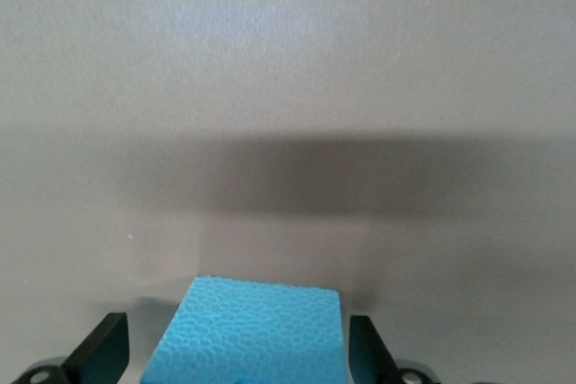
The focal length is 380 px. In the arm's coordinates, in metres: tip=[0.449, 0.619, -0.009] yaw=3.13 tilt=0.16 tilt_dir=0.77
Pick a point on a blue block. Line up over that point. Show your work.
Blue block: at (250, 347)
Spot straight below the gripper: (242, 322)
Error right in the image ~ 0.010 m
Error up in the image ~ 0.016 m (as if seen from straight overhead; perspective puts the point's pixel below the landing spot)
Image right, in the arm's axes = (cos(yaw), sin(yaw)) = (cos(3.13), sin(3.13)) = (-1.000, 0.012)
Image up, in the arm's axes = (-sin(yaw), cos(yaw)) = (-0.012, -1.000)
Move = error right * image right + error up * image up = 0.010 * (-1.000, 0.012) + 0.016 * (-0.012, -1.000) = (-0.010, -0.016) m
Goal = tip + move = (0.449, 0.619) + (-0.010, -0.016) = (0.439, 0.603) m
Distance to move = sqrt((-0.010)**2 + (-0.016)**2) = 0.019 m
Lined up before the move (within 0.02 m)? 0.019 < 0.02, so yes
